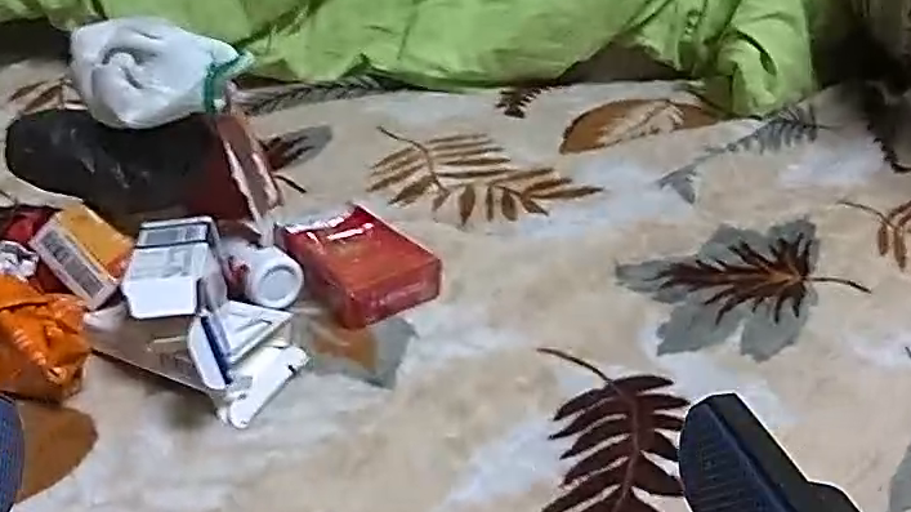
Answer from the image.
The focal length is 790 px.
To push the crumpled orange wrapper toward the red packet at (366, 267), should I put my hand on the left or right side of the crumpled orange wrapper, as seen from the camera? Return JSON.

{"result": "left"}

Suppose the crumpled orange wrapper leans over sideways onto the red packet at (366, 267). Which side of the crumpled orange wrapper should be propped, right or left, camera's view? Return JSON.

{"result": "right"}

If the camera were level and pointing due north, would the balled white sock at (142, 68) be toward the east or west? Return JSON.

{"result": "west"}

